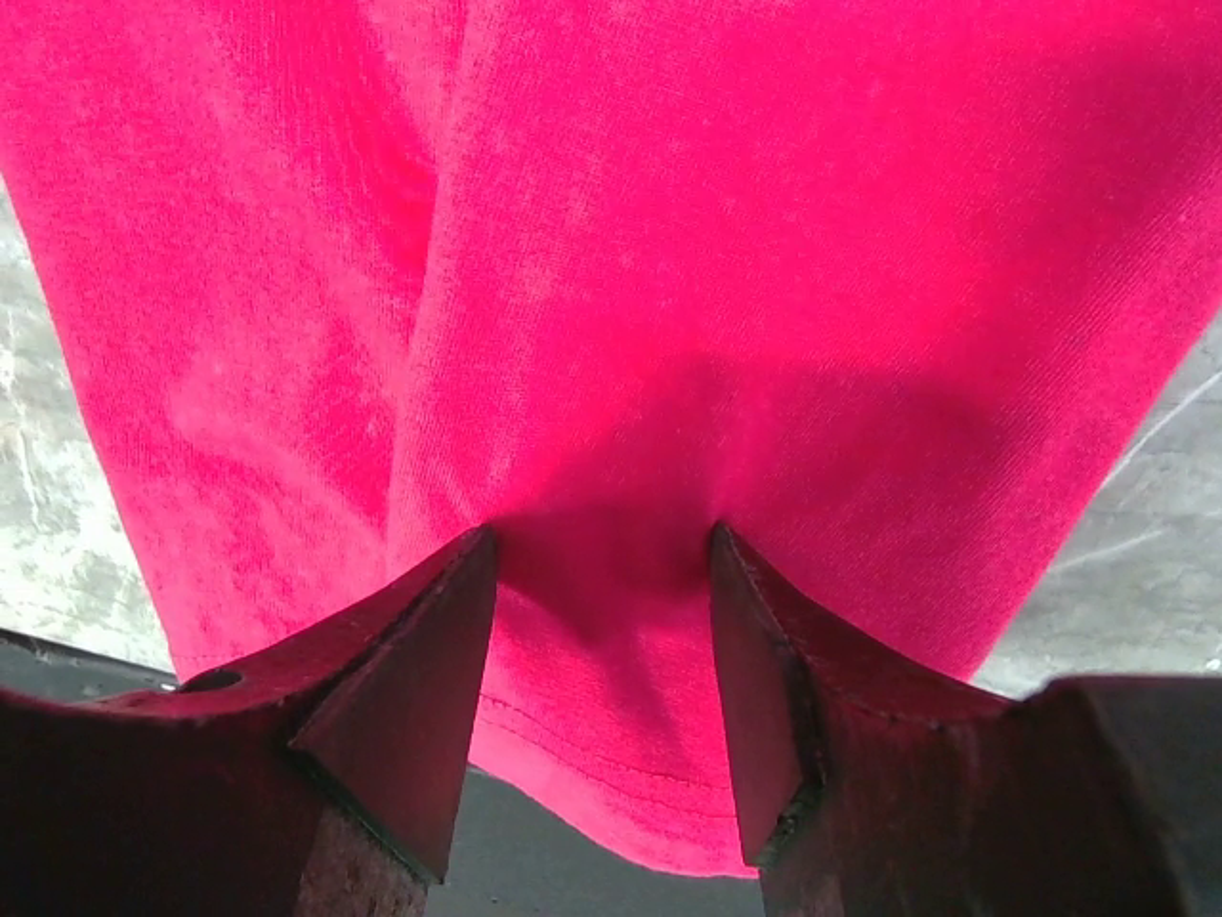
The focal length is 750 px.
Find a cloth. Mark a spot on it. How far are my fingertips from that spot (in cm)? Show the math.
Where the fingertips would meet: pixel (599, 548), depth ≈ 14.9 cm
Cloth: pixel (837, 277), depth ≈ 11.3 cm
Forward = object depth - fingertip depth = 11.3 - 14.9 = -3.6 cm
Right of the fingertips ≈ 3.7 cm
Down from the fingertips ≈ -4.5 cm
Straight-line distance = sqrt(forward^2 + right^2 + down^2) = sqrt((-3.6)^2 + 3.7^2 + (-4.5)^2) = 6.8 cm
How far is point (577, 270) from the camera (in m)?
0.117
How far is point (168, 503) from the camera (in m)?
0.164
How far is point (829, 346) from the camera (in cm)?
11.8
